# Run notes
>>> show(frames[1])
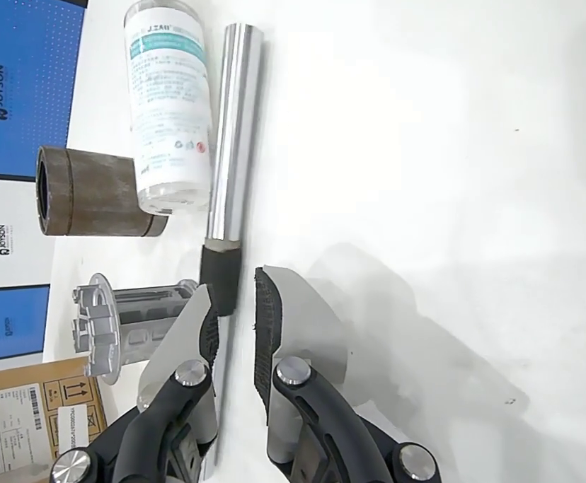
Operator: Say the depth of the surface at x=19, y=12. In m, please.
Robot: 2.10m
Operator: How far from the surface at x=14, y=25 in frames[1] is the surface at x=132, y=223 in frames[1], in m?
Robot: 2.90m
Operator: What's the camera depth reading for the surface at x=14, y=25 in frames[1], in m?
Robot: 2.12m
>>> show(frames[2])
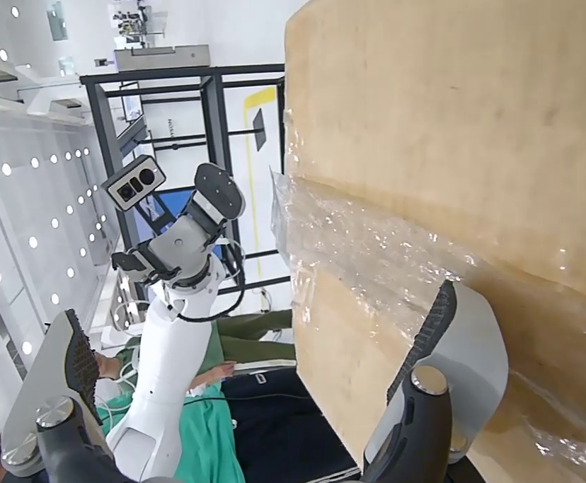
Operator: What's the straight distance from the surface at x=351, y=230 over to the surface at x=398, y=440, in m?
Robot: 0.10m
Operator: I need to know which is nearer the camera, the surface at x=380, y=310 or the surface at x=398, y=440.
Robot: the surface at x=398, y=440
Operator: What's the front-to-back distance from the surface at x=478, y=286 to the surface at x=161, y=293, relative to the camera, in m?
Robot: 0.32m
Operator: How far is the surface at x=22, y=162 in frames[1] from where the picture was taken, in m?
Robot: 2.65m
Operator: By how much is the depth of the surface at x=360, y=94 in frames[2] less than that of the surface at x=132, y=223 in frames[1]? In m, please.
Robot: 0.08m
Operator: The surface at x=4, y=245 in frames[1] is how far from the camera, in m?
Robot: 2.98m
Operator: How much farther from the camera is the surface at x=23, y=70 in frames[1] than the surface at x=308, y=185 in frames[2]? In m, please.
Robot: 2.12m
